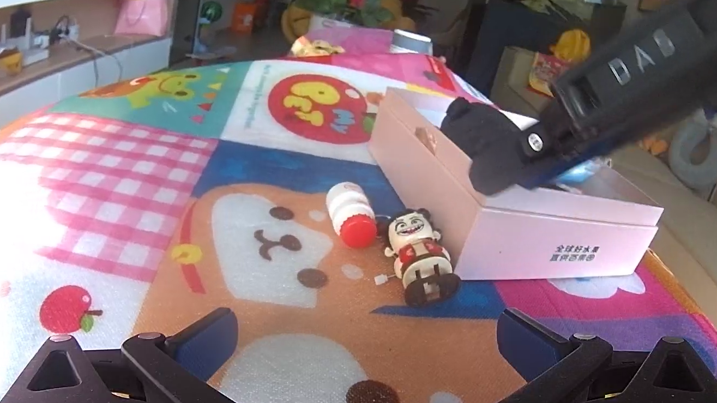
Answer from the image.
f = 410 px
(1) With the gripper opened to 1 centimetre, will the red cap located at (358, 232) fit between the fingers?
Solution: No.
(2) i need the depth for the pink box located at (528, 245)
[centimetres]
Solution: Estimated at 24.2 centimetres.
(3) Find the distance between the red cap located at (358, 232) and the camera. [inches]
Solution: That's 9.3 inches.
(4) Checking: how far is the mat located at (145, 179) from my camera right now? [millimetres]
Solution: It's roughly 252 millimetres from the lens.
